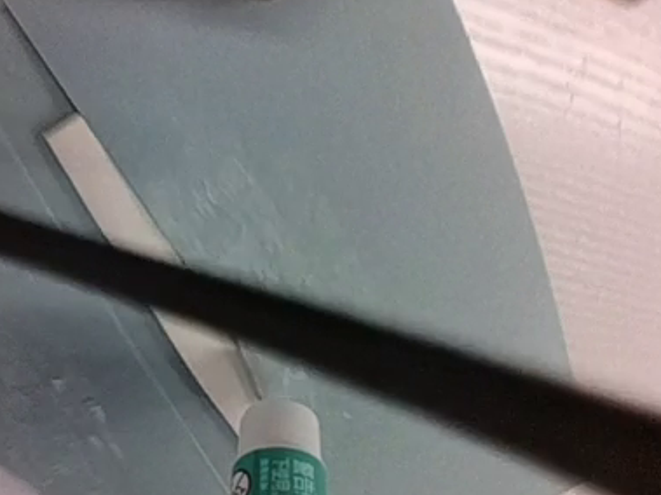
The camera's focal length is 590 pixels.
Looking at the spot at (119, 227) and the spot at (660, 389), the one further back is the spot at (660, 389).
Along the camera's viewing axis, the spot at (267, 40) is 127 millimeters out.
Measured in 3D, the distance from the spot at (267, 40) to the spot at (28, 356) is 103 millimeters.
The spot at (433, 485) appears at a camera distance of 177 millimeters.
